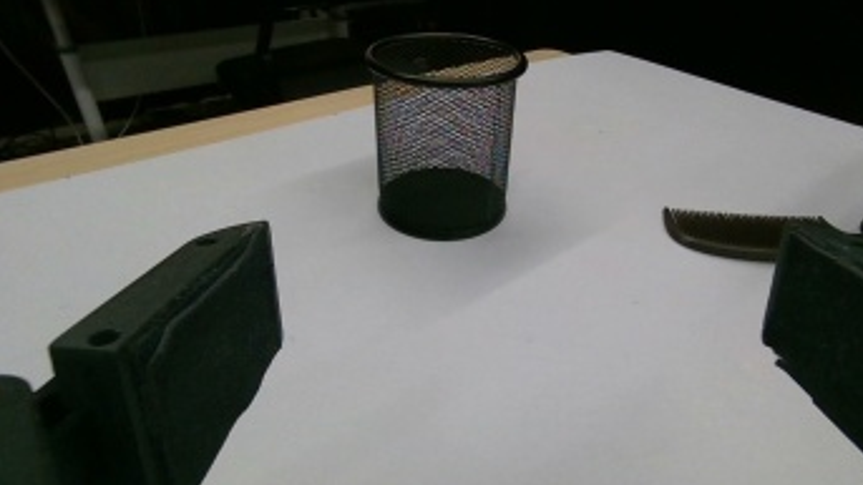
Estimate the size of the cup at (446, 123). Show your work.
True size ≈ 12.9 cm
Endpoints: (446, 33), (446, 239)
Apparent size = 239 − 33 = 206 px
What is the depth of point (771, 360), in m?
0.263
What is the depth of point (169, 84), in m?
1.521
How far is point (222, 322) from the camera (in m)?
0.078
